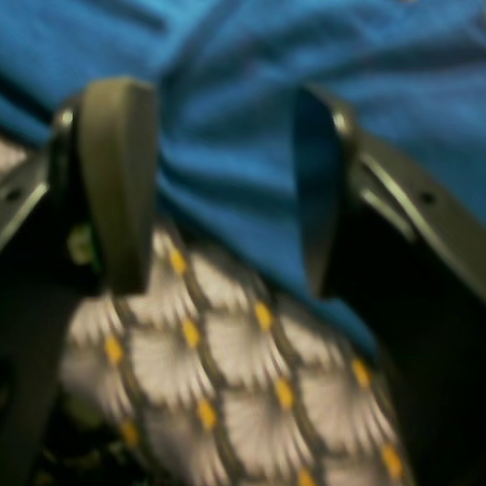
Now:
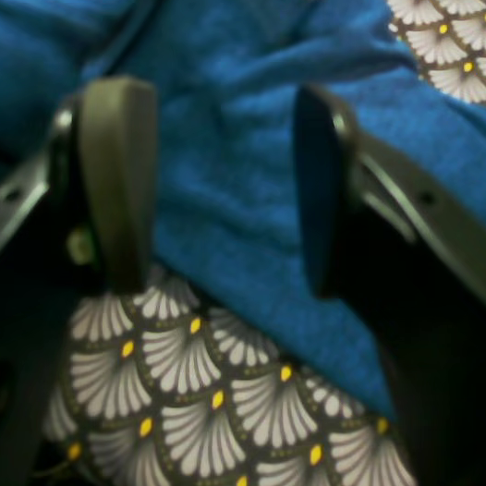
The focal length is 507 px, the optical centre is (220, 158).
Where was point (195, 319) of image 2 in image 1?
[262, 308]
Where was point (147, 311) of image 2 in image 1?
[213, 297]
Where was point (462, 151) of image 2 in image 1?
out of view
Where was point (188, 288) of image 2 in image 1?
[256, 276]
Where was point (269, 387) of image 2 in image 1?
[345, 391]
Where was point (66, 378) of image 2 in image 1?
[126, 362]
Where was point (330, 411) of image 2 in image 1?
hidden
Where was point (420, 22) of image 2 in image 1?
out of view
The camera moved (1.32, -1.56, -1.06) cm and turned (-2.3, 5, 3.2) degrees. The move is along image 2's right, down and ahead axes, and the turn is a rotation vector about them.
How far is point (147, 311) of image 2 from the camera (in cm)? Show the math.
Match in image 1: (213, 297)
Lens distortion: small
Without the rotation = (213, 297) rotated by (2.3, -5, -3.2) degrees = (176, 277)
Parallax in y = 277 - 311 = -34 px
Pixels from centre = 277 - 158 = 119 px
Depth = (focal length * move down - pixels from centre * move ahead) / parallax = (507 * (-1.56) - 119 * (-1.06)) / (-34) = (-790.92 - (-126.14)) / (-34) = -664.78 / (-34) = 19.6 cm
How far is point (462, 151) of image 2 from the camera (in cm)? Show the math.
Match in image 1: out of view, so can't triangulate
Estimated depth ≈ 21.0 cm
